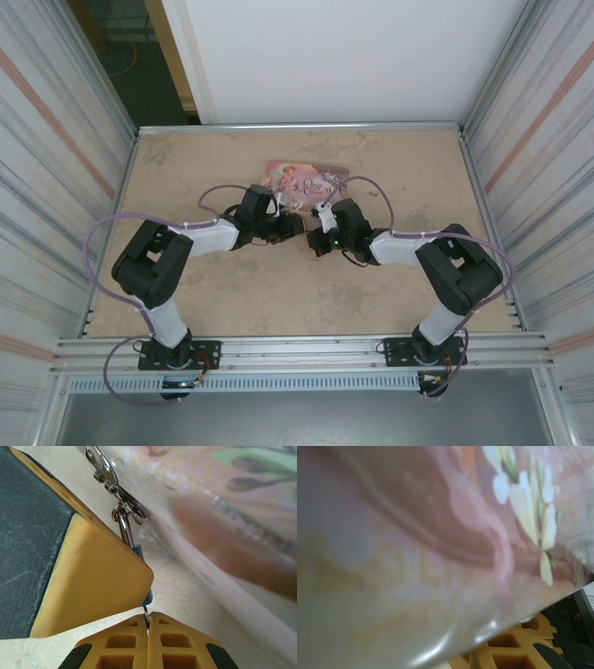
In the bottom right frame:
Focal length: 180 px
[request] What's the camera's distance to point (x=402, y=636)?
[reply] About 4.1 cm.
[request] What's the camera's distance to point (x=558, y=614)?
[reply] About 11.3 cm.
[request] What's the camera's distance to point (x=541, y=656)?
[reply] About 5.6 cm.
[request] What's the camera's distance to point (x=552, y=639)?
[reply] About 10.1 cm.
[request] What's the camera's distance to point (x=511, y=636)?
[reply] About 6.6 cm.
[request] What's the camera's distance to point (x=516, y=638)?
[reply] About 6.5 cm.
